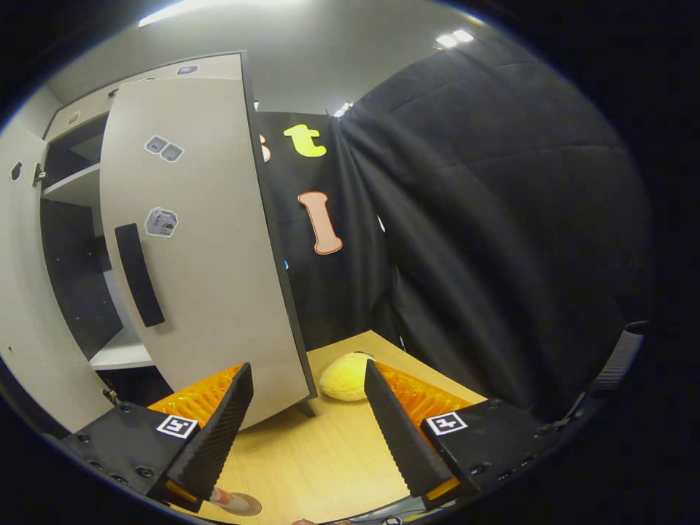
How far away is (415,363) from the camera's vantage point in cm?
72.3

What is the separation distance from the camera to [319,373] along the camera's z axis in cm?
74.6

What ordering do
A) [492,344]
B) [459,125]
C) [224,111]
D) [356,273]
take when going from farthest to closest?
[356,273] > [492,344] > [459,125] > [224,111]

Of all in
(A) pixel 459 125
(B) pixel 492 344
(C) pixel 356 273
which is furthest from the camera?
(C) pixel 356 273

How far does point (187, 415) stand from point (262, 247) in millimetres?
305

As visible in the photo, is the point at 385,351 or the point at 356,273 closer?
the point at 385,351

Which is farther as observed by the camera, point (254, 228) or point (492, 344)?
point (492, 344)

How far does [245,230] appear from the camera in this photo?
318mm

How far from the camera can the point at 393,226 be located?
1042 millimetres

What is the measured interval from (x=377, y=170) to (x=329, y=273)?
60.4cm

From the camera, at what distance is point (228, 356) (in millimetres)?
298

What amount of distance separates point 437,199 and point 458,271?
319 mm

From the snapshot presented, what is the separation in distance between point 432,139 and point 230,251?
838 millimetres

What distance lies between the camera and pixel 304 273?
35.06 inches

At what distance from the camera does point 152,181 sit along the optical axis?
20.5 centimetres

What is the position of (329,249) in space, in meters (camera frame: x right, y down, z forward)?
(-0.084, -0.060, 0.949)

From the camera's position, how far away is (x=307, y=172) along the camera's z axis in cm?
95.2

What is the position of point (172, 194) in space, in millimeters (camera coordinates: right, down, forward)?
(-230, -108, 230)

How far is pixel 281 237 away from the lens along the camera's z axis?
0.833 m

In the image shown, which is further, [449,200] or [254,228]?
[449,200]

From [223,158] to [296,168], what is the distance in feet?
2.315

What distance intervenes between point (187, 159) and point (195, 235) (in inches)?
5.12

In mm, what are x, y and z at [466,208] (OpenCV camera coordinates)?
(422, -213, 739)
